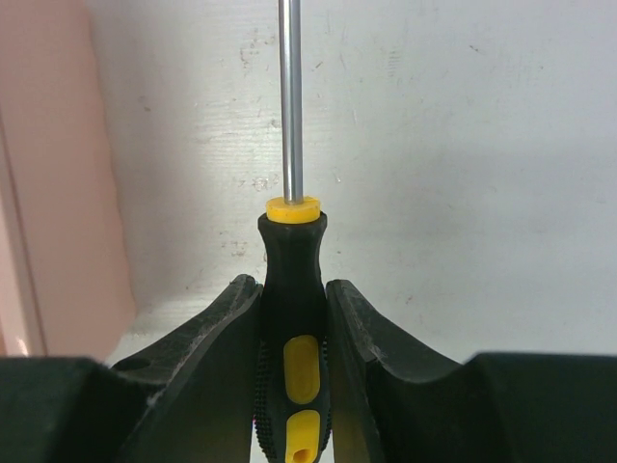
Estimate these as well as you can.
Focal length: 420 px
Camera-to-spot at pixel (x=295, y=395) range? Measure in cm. 13.1
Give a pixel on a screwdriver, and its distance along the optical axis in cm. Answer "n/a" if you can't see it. (x=292, y=241), 12.3 centimetres
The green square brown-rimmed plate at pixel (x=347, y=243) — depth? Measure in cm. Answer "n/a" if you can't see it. n/a
